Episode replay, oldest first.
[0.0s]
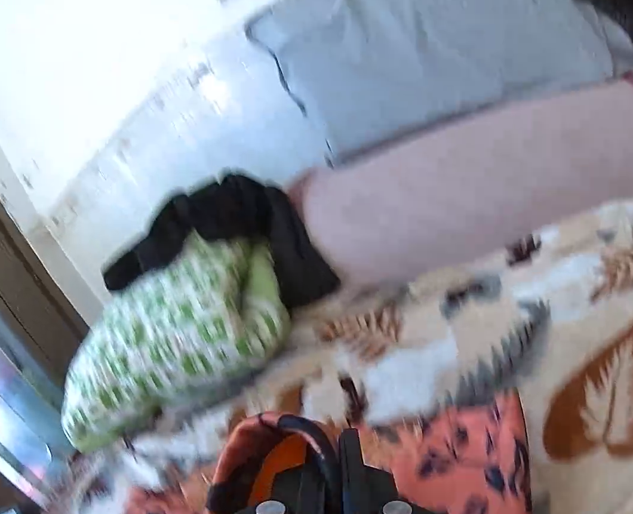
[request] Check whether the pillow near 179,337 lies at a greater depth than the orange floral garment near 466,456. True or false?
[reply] True
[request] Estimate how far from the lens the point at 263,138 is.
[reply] 31.0 inches
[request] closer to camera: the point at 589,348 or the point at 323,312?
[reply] The point at 589,348
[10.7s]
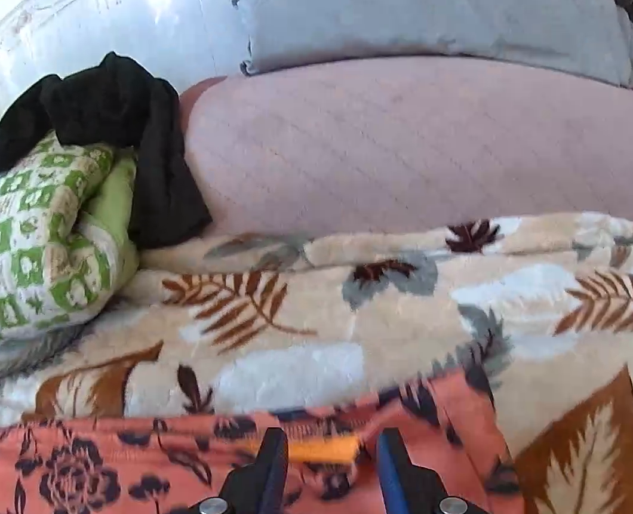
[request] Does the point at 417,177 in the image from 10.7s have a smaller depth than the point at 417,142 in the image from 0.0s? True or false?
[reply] True
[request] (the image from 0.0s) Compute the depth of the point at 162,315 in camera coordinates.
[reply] 20.1 inches
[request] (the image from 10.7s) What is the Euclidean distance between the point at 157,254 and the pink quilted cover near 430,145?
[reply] 12.0 inches
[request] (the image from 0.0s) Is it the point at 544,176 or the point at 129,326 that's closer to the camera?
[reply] The point at 544,176
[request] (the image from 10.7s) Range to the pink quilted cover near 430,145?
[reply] 13.5 inches
